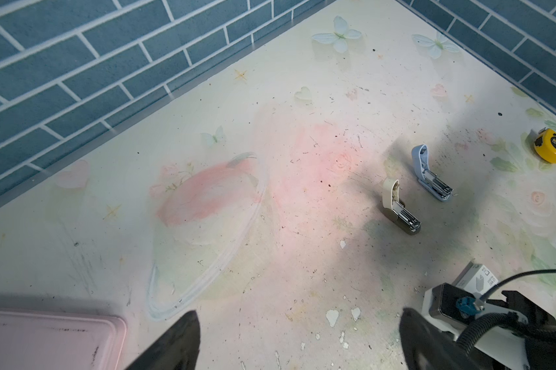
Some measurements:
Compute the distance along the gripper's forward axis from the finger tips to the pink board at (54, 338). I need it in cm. 10.7cm
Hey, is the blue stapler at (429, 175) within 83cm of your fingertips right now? Yes
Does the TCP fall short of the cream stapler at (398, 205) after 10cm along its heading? Yes
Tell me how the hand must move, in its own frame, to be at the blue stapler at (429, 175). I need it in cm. Right by 23.8cm, down by 6.3cm and forward by 29.7cm
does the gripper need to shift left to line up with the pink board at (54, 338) Yes
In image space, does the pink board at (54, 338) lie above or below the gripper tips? Below
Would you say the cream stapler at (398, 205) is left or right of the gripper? Right
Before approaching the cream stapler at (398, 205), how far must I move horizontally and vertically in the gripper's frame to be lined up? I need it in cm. Right by 17.1cm and down by 9.5cm
